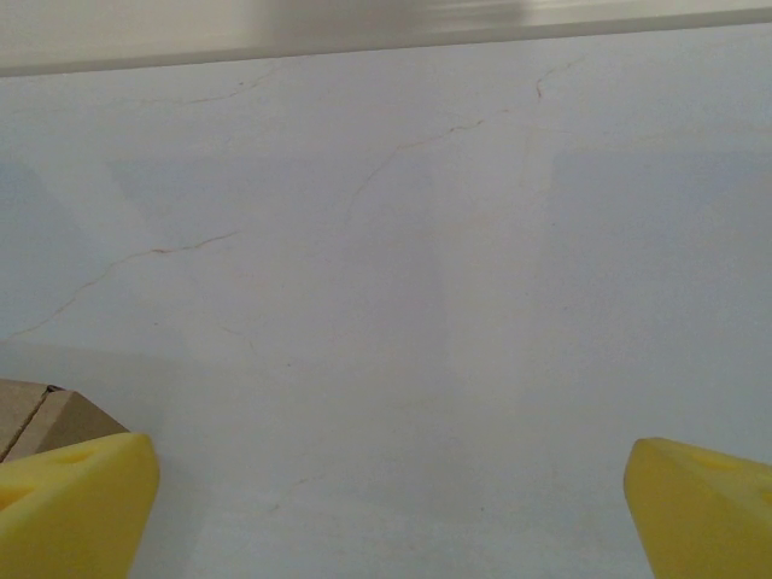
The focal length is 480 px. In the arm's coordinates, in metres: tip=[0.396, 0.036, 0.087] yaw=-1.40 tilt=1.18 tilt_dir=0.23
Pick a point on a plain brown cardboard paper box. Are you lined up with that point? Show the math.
Plain brown cardboard paper box: at (44, 416)
Going straight down, the gripper lands at: (421, 547)
Error right in the picture ≈ -0.110 m
Error up in the picture ≈ 0.027 m
Picture right, in the arm's axes = (cos(yaw), sin(yaw)) = (cos(-1.40), sin(-1.40)) = (0.170, -0.985)
Picture up, in the arm's axes = (-sin(yaw), cos(yaw)) = (0.985, 0.170)
Move = error right * picture right + error up * picture up = -0.110 * (0.170, -0.985) + 0.027 * (0.985, 0.170) = (0.008, 0.113) m
Target = tip + move = (0.396, 0.036) + (0.008, 0.113) = (0.404, 0.149) m
Length of the move = sqrt(0.008^2 + 0.113^2) = 0.113 m
Lined up (within 0.02 m)? 0.113 >= 0.02, so no
